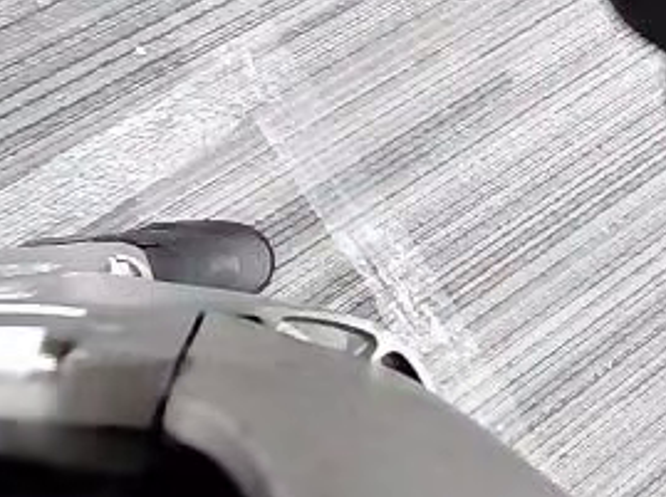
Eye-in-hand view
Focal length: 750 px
Q1. The point at (315, 38) is how far from the camera? Roughly is fine.
A1. Around 22 inches.

Q2. Okay, the point at (449, 451) versus the point at (580, 394): which one's closer to the camera?
A2. The point at (449, 451).

Q3. Is the point at (469, 157) nearer than 50 inches to the camera or not?
A3. Yes.

Q4. camera to the point at (55, 90) distance pls
Roughly is fine.
A4. Around 21 inches.

Q5. Guess how far the point at (588, 312) is from the lens. Roughly is fine.
A5. Around 23 inches.

Q6. Distance from camera to the point at (320, 25): does it exceed 30 inches?
A6. No.

